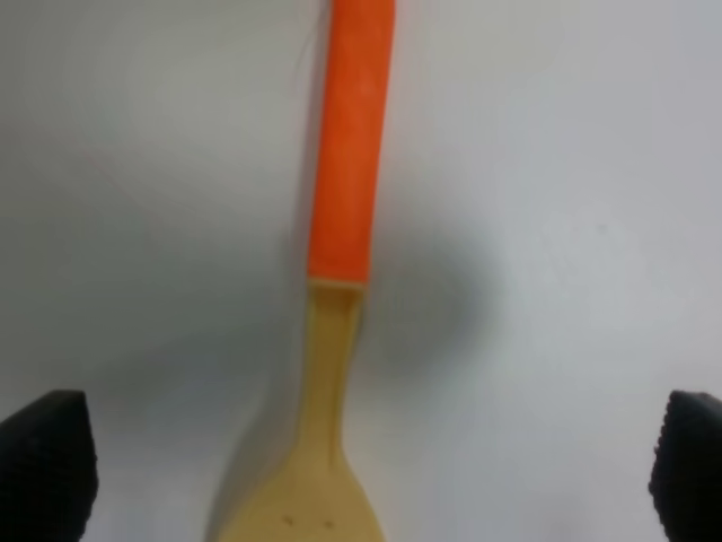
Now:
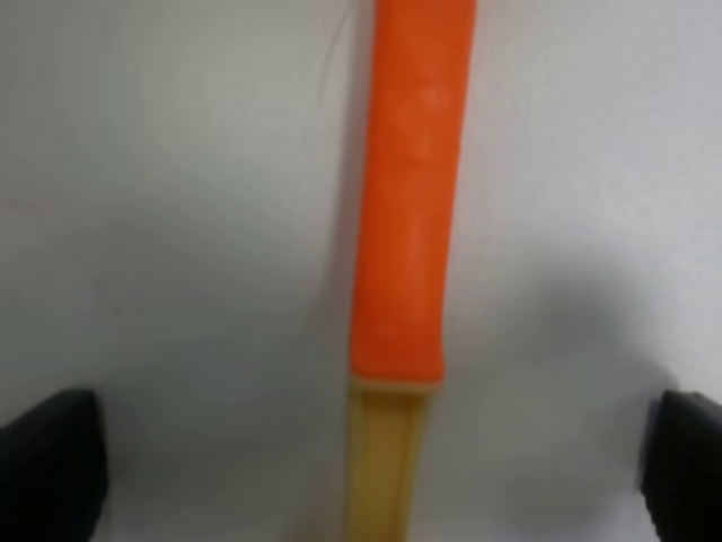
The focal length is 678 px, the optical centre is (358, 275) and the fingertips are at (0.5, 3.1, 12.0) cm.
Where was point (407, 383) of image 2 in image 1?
[346, 281]
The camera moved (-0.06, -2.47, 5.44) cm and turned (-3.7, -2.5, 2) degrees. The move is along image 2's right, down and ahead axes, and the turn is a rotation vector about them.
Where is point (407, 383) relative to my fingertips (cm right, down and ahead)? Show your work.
Same point in image 1: (346, 281)
Lens distortion: small
With the camera's turn undone = (346, 281) rotated by (3.7, 2.5, -2) degrees = (375, 237)
Shift in y = 237 - 383 = -146 px
Pixels from centre = 237 - 275 = -38 px
Depth = (focal length * move down - pixels from centre * move ahead) / shift = (678 * (-2.47) - (-38) * 5.44) / (-146) = (-1674.66 - (-206.72)) / (-146) = -1467.94 / (-146) = 10.1 cm
Right of the camera = (x - centre x) * depth / focal length = (407 - 358) * 10.1 / 678 = 0.7 cm
Down from the camera = (y - centre y) * depth / focal length = (383 - 275) * 10.1 / 678 = 1.6 cm
Offset = (right, down, depth) - fingertips = (0.7, 1.6, 10.1) - (0.5, 3.1, 12.0) = (0.2, -1.5, -1.9) cm
Between the fingers? no
